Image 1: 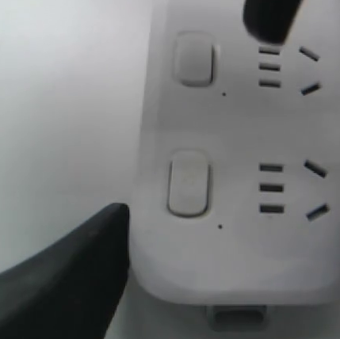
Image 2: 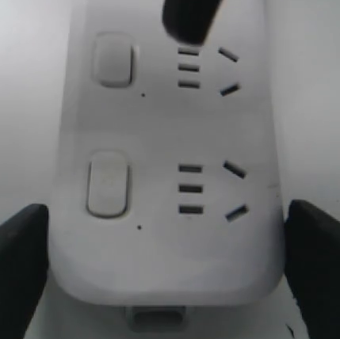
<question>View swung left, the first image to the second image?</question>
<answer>no</answer>
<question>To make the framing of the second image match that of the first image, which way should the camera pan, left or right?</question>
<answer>left</answer>
